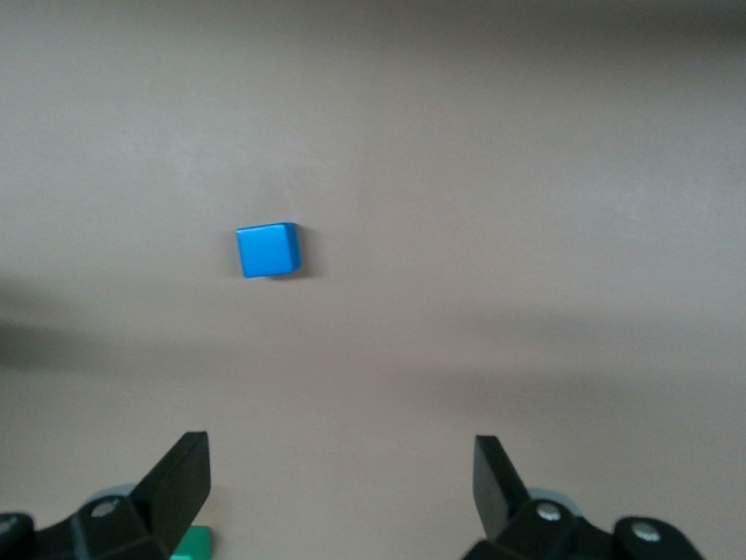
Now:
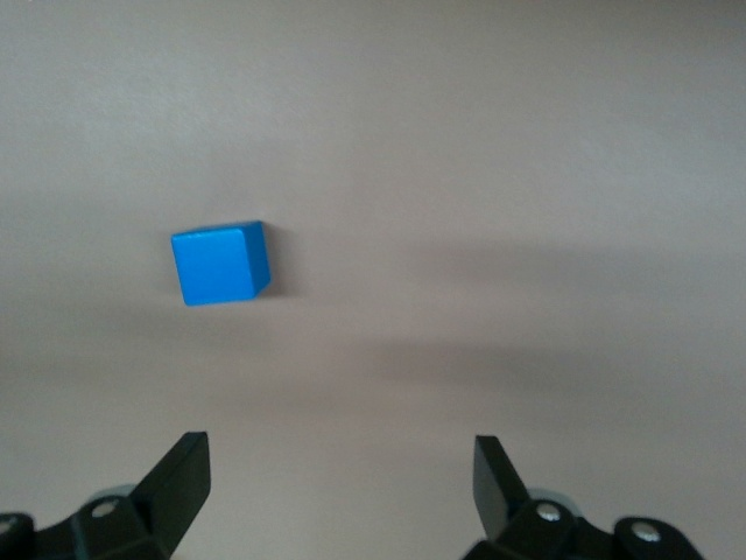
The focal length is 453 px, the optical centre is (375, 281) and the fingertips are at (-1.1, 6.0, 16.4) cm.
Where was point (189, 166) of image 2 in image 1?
[245, 185]
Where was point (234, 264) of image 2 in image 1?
[279, 249]
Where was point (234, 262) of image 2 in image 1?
[279, 247]
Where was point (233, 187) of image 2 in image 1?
[276, 199]
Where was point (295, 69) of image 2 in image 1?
[318, 119]
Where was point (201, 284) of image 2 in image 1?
[255, 261]
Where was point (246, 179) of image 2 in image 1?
[285, 194]
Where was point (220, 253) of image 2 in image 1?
[269, 241]
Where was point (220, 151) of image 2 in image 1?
[267, 174]
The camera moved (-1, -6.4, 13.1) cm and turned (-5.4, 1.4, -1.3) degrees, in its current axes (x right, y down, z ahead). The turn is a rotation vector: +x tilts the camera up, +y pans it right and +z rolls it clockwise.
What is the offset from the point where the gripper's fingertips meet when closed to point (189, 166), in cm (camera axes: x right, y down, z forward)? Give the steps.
Match in image 1: (245, 185)
Lens distortion: small
With the camera's turn undone = (245, 185) rotated by (5.4, -1.4, 1.3) degrees = (232, 135)
Parallax in x = 232 - 189 = 43 px
Pixels from centre = 232 - 375 = -143 px
Depth = (focal length × move right - pixels from centre × move ahead) / parallax = (453 × (-1) - (-143) × 13.1) / 43 = (-453 - (-1873.3)) / 43 = 1420.3 / 43 = 33.0 cm
Right of the camera ≈ -13.7 cm
Down from the camera ≈ -8.5 cm
From the fingertips = (right, down, depth) - fingertips = (-13.7, -8.5, 33.0) - (-1.1, 6.0, 16.4) = (-12.6, -14.5, 16.6) cm
Would the fingertips close on that exact spot? no
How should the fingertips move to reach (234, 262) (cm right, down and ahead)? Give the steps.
Match in image 1: (279, 247)
Lens distortion: small
With the camera's turn undone = (279, 247) rotated by (5.4, -1.4, 1.3) degrees = (267, 201)
Parallax in y = 201 - 262 = -61 px
Pixels from centre = 201 - 281 = -80 px
Depth = (focal length × move down - pixels from centre × move ahead) / parallax = (453 × (-6.4) - (-80) × 13.1) / (-61) = (-2899.2 - (-1048)) / (-61) = -1851.2 / (-61) = 30.3 cm
Right of the camera = (x - centre x) × depth / focal length = (234 - 375) × 30.3 / 453 = -9.4 cm
Down from the camera = (y - centre y) × depth / focal length = (262 - 281) × 30.3 / 453 = -1.3 cm
From the fingertips = (right, down, depth) - fingertips = (-9.4, -1.3, 30.3) - (-1.1, 6.0, 16.4) = (-8.3, -7.3, 13.9) cm
Would the fingertips close on that exact spot? no
